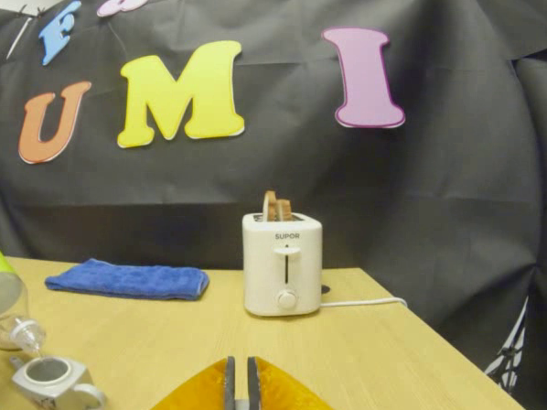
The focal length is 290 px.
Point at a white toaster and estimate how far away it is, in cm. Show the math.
Location: (282, 242)
Endpoints: (243, 264), (321, 264)
Apparent size = 321 - 243 = 78 px
Actual size ≈ 11.9 cm
Depth = focal length · actual size / apparent size = 290 · 11.9 / 78 = 44.2 cm
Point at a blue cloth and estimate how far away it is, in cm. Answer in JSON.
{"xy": [107, 279], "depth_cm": 55.5}
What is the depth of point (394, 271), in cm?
61.5
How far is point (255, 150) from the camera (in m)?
0.629
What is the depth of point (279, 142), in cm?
61.0
